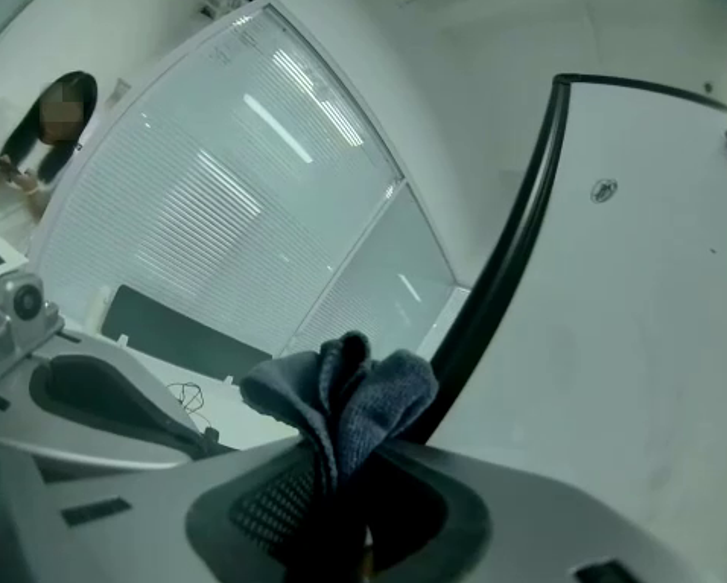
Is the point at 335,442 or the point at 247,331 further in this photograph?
the point at 247,331

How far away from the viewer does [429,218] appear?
1.702 meters

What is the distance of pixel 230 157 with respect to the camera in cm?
82.3

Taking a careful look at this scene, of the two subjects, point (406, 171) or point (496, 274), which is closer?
point (496, 274)

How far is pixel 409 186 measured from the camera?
59.39 inches

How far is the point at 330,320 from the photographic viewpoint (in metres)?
1.376

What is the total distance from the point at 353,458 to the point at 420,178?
1.728m

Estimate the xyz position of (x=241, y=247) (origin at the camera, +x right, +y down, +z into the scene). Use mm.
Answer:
(-540, -209, 945)

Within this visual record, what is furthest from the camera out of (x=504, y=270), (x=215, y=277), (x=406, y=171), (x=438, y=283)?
(x=438, y=283)

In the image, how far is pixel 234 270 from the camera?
947 millimetres

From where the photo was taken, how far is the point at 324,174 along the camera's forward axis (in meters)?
1.118

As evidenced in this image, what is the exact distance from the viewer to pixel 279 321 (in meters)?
1.152

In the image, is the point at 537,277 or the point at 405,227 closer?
the point at 537,277

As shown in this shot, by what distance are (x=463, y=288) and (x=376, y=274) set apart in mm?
1181

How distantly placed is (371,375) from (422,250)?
5.830ft

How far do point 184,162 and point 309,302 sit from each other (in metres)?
0.887

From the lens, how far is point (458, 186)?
1.836 m

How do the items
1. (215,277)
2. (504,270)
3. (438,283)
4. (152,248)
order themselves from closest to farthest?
(504,270), (152,248), (215,277), (438,283)

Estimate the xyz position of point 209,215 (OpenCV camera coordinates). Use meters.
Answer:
(-0.629, -0.335, 0.827)

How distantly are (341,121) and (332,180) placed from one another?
1.071ft

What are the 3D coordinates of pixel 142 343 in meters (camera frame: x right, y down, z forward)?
(-0.937, 0.190, 0.708)

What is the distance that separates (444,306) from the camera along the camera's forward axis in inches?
88.83

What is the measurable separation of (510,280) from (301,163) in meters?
1.165
